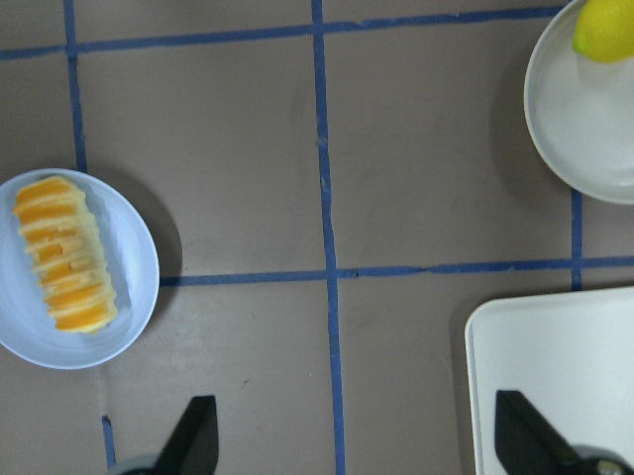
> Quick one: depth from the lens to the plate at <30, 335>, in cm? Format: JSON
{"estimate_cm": 48.1}
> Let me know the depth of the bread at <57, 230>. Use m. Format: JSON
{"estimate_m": 0.426}
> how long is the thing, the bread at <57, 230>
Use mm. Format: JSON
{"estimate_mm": 151}
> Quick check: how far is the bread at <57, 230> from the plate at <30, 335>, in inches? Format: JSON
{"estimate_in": 5.4}
